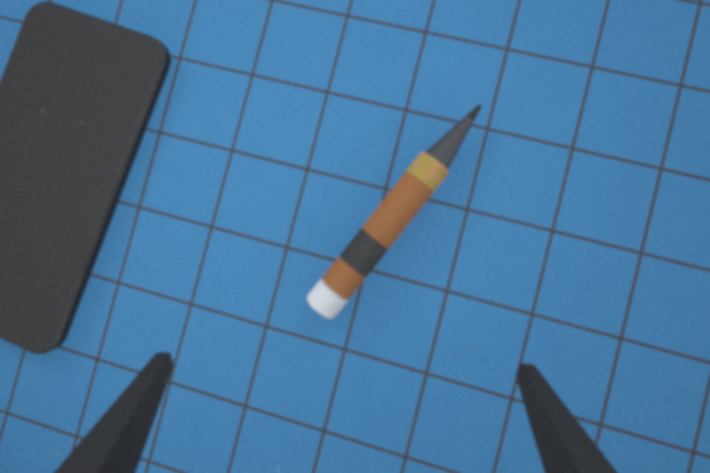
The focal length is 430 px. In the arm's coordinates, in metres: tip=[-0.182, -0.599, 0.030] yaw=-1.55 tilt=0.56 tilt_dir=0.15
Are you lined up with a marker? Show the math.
Marker: at (389, 221)
Going straight down, the gripper lands at: (356, 313)
Error right in the picture ≈ 0.014 m
Error up in the picture ≈ 0.043 m
Picture right, in the arm's axes = (cos(yaw), sin(yaw)) = (cos(-1.55), sin(-1.55)) = (0.021, -1.000)
Picture up, in the arm's axes = (-sin(yaw), cos(yaw)) = (1.000, 0.021)
Move = error right * picture right + error up * picture up = 0.014 * (0.021, -1.000) + 0.043 * (1.000, 0.021) = (0.043, -0.013) m
New position = tip + move = (-0.182, -0.599) + (0.043, -0.013) = (-0.139, -0.612) m
Length of the move = sqrt(0.043^2 + (-0.013)^2) = 0.045 m
Lined up (within 0.02 m)? 0.045 >= 0.02, so no
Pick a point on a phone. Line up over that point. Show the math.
Phone: at (46, 176)
Going straight down, the gripper lands at: (356, 313)
Error right in the picture ≈ -0.148 m
Error up in the picture ≈ 0.059 m
Picture right, in the arm's axes = (cos(yaw), sin(yaw)) = (cos(-1.55), sin(-1.55)) = (0.021, -1.000)
Picture up, in the arm's axes = (-sin(yaw), cos(yaw)) = (1.000, 0.021)
Move = error right * picture right + error up * picture up = -0.148 * (0.021, -1.000) + 0.059 * (1.000, 0.021) = (0.056, 0.149) m
New position = tip + move = (-0.182, -0.599) + (0.056, 0.149) = (-0.126, -0.450) m
Length of the move = sqrt(0.056^2 + 0.149^2) = 0.159 m
Already lined up (within 0.02 m)? 0.159 >= 0.02, so no
